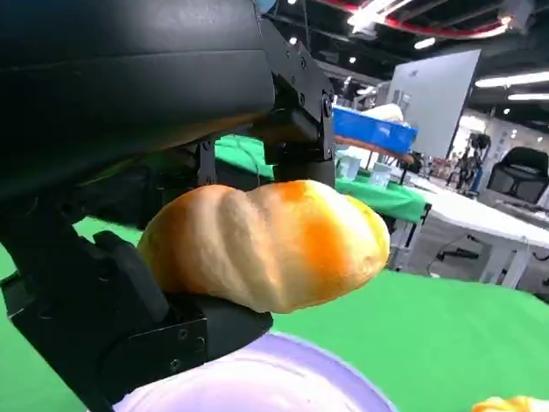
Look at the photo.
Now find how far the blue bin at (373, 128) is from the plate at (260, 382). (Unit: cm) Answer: 80.3 centimetres
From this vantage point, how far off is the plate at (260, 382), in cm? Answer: 25.6 centimetres
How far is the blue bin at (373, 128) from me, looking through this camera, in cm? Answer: 92.7 centimetres
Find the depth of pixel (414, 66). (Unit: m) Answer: 1.354 metres
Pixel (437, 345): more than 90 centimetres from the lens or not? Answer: nope
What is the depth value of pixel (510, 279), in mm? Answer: 1068 millimetres
